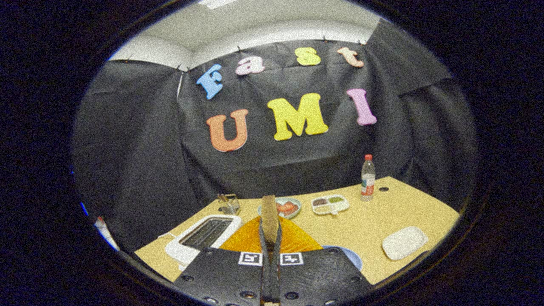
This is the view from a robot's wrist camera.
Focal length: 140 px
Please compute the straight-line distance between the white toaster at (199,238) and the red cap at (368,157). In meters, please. 0.636 m
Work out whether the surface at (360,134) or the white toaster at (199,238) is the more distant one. the surface at (360,134)
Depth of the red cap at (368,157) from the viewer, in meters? 0.472 m
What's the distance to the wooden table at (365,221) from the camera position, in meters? 0.351 m
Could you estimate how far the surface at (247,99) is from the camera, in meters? 0.897 m
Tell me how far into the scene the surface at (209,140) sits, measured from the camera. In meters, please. 0.942 m
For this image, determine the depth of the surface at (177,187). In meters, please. 0.803 m
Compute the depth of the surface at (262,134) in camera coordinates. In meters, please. 0.901 m
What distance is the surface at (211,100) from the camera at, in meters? 0.920 m
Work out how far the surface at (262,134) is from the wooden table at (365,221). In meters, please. 0.806 m
